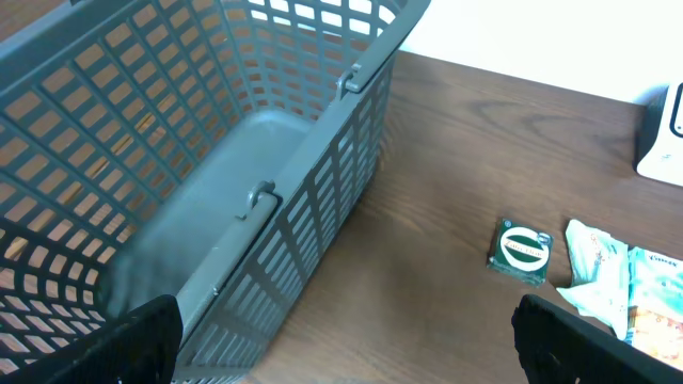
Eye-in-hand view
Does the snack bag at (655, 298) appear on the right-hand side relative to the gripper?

yes

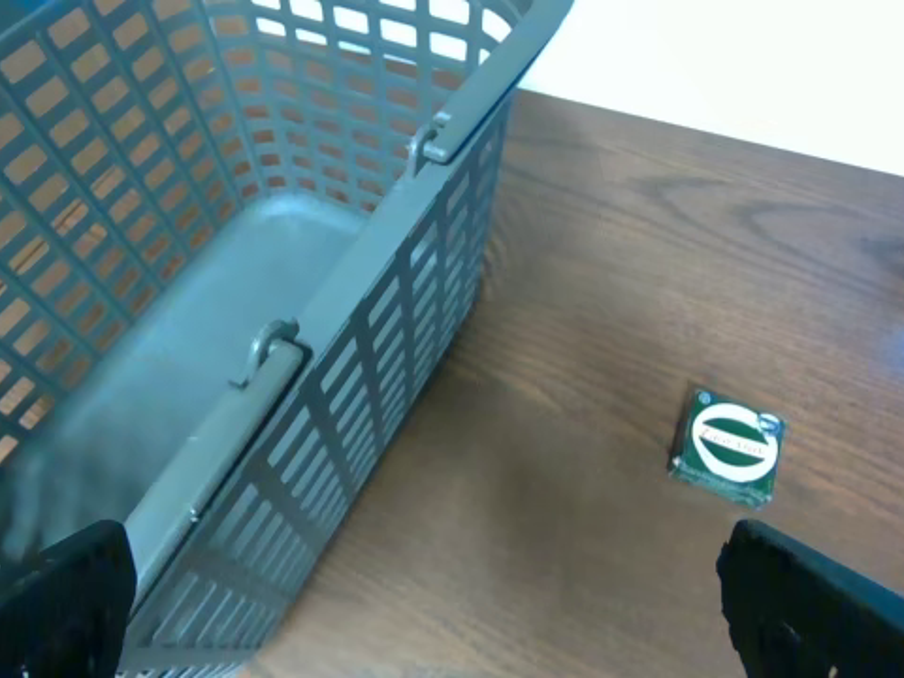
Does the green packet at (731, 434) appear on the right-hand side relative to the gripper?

yes

